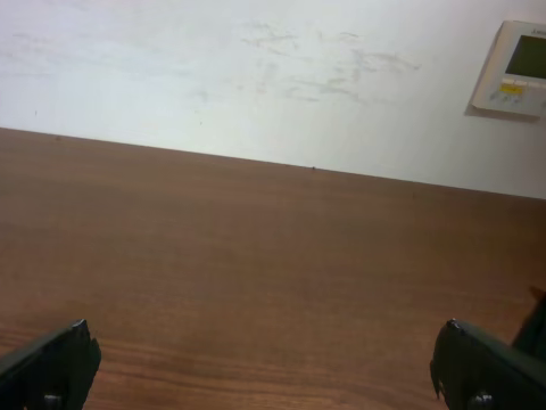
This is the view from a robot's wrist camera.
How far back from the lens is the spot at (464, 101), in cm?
Approximately 58.3 cm.

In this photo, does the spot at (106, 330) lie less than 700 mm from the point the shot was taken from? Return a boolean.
True

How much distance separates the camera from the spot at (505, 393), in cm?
7.1 cm from the camera.

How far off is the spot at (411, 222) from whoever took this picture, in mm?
516 mm.

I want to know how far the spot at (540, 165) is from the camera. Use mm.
637 mm from the camera.

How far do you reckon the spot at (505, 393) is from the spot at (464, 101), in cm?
That's roughly 60.7 cm.

